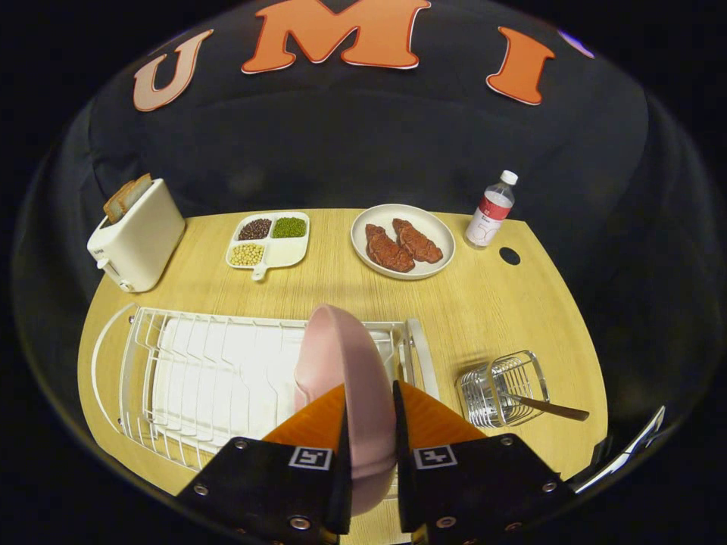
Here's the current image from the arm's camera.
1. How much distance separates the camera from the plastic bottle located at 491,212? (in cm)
38.4 centimetres
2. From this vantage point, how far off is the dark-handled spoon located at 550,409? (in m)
0.148 metres
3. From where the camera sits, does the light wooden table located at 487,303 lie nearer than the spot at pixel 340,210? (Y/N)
Y
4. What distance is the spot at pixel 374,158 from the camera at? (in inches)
18.9 inches
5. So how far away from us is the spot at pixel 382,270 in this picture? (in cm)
38.2 centimetres
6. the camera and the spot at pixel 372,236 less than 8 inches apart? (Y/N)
N
